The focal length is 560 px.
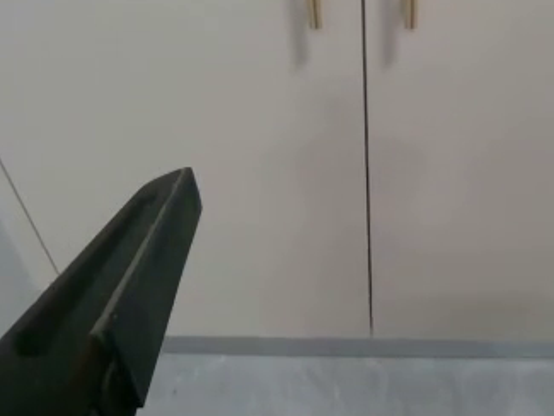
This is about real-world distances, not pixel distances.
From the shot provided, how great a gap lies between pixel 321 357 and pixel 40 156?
49.4 cm

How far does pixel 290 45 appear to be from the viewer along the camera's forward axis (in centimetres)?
51.5

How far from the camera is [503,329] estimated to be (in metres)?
0.718

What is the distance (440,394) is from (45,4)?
69.5 centimetres

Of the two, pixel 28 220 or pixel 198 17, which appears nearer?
pixel 198 17

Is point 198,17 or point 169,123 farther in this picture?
point 169,123

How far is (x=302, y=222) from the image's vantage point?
25.59 inches

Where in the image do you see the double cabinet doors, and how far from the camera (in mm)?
(369, 116), 548 mm

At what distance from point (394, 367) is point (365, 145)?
0.424 metres

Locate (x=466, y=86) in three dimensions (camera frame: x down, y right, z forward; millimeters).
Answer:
(-116, 180, 509)

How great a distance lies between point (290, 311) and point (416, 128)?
1.063ft

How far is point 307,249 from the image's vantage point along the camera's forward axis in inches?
26.57

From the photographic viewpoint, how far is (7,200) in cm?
69.3

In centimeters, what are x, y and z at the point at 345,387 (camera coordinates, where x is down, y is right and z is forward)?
(27.2, 10.4, 83.0)

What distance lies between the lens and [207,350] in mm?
912

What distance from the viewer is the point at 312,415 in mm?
807

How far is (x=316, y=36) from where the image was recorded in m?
0.506

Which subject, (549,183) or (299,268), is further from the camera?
(299,268)
